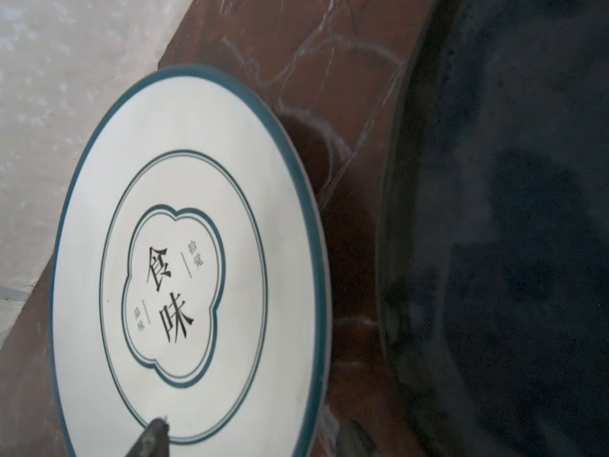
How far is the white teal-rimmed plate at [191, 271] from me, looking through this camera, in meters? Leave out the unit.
0.157

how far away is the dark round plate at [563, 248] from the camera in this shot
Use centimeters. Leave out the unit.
8.4

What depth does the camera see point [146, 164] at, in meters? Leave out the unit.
0.175

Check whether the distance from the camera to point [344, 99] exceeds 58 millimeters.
Yes.

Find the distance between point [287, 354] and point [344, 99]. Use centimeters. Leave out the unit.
8.7

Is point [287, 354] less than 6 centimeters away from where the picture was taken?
No.

